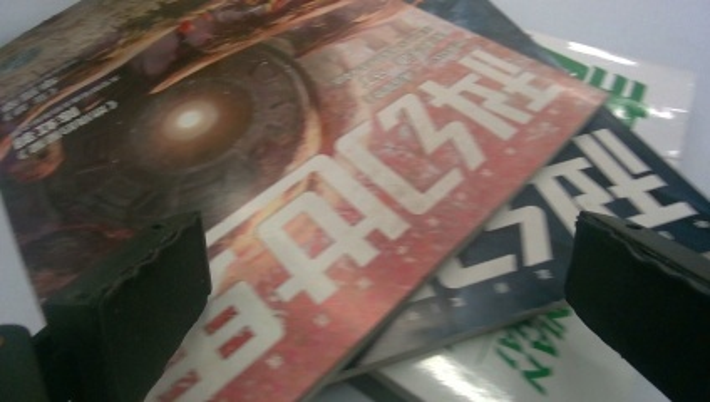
Range to the dark magazine at x=535, y=243? Roughly 4.3 in from the viewpoint.
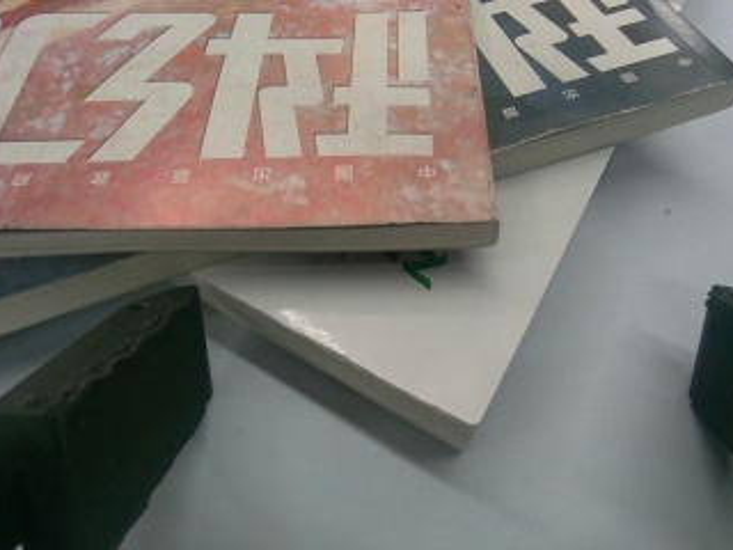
Range to point x=216, y=507? Roughly 3.4 in from the viewpoint.
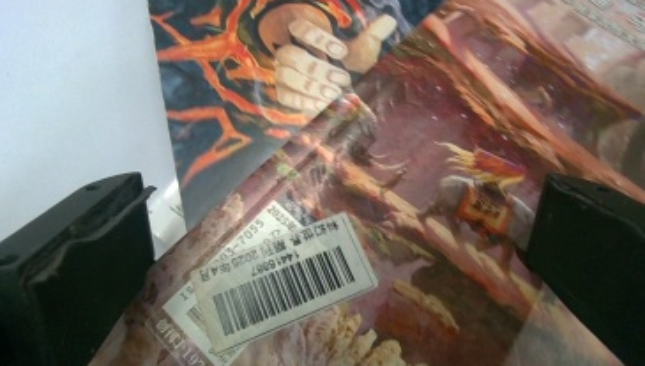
Range to the red cover at x=435, y=158? Roughly 3.8 in from the viewpoint.
